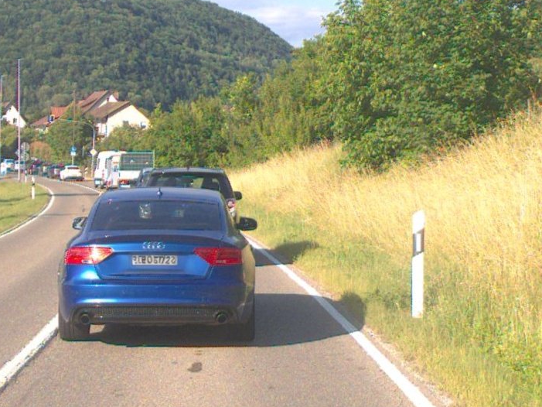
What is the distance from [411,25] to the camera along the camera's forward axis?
3363cm

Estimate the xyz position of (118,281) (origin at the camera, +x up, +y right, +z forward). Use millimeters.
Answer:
(-630, -1300, 10703)

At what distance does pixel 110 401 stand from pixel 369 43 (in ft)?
107

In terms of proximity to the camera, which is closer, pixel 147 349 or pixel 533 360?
pixel 533 360

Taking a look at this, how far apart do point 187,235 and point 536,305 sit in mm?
3127

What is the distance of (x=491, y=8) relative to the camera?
34.3 metres

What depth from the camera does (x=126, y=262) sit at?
10.4m

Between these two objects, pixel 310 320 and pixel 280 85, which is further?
pixel 280 85

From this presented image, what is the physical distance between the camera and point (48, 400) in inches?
339

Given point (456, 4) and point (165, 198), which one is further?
point (456, 4)

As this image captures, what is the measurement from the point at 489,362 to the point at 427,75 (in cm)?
2457

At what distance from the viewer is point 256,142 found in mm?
70481

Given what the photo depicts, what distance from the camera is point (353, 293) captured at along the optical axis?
49.9 ft

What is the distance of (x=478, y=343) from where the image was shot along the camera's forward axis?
10.8 meters

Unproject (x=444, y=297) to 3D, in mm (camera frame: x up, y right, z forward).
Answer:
(-947, 1843, 13287)

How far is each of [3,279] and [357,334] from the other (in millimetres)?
7350

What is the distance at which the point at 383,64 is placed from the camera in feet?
134

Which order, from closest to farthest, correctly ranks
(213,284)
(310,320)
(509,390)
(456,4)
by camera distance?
(509,390)
(213,284)
(310,320)
(456,4)

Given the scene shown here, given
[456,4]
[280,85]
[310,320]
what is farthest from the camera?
[280,85]

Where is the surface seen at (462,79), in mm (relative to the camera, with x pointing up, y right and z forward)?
(3303, 5358, 34791)

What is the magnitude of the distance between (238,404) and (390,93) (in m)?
32.4

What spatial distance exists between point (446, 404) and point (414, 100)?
27448mm

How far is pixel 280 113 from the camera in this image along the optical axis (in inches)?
2553
